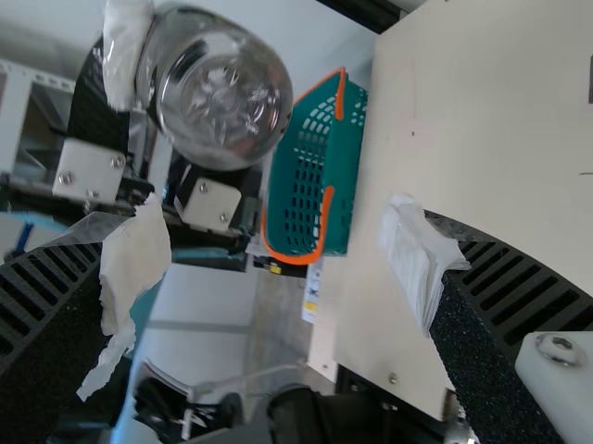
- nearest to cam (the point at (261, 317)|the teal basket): The teal basket
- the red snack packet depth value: Can't see any red snack packet
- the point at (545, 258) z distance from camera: 35.5 cm
